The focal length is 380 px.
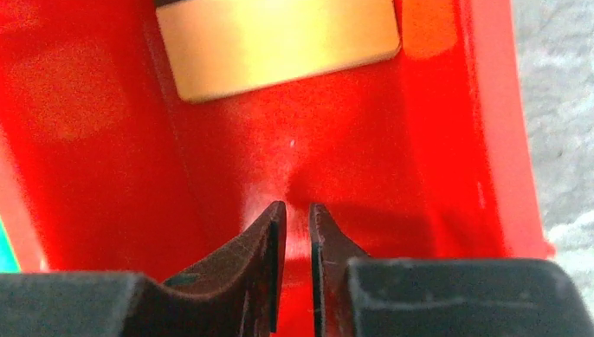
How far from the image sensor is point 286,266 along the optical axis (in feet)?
0.549

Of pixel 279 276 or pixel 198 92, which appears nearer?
pixel 279 276

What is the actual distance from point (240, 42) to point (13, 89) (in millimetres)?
73

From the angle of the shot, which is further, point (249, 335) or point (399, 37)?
point (399, 37)

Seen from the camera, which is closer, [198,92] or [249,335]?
[249,335]

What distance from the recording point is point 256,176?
0.520 ft

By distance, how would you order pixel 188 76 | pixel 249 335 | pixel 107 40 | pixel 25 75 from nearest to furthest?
pixel 249 335, pixel 25 75, pixel 107 40, pixel 188 76

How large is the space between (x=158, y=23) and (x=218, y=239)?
91 mm

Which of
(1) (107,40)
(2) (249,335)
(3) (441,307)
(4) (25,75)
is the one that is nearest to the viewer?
(3) (441,307)

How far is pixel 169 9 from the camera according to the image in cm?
14.1

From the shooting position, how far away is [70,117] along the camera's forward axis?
0.109 m

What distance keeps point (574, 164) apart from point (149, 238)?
0.165m

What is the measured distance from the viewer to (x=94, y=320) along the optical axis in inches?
1.24

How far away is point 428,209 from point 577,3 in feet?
0.306

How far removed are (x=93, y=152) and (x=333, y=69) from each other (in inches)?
3.35

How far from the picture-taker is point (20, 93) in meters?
0.095

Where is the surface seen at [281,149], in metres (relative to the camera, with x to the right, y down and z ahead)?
(-0.006, -0.008, 0.154)

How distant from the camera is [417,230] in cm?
15.3

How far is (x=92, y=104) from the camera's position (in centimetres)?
11.7

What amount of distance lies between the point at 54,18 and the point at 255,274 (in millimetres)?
89

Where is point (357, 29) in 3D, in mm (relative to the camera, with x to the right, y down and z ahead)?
(22, -50, 135)

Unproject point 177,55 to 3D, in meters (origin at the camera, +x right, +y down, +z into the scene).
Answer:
(-0.045, -0.043, 0.145)

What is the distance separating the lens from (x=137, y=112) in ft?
0.448
